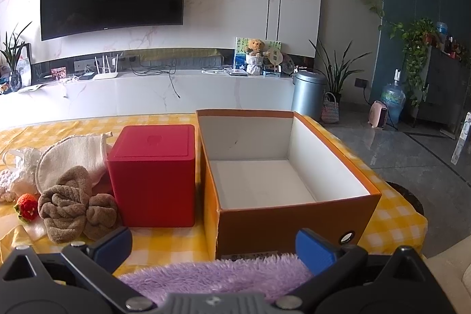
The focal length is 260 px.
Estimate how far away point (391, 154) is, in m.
1.59
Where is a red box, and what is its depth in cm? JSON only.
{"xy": [154, 175], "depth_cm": 32.8}
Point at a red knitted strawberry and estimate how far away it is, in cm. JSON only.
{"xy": [27, 206], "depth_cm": 33.2}
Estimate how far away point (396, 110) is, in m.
2.11
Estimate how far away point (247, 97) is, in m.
1.95
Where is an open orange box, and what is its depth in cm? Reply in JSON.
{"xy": [283, 178], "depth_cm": 51.0}
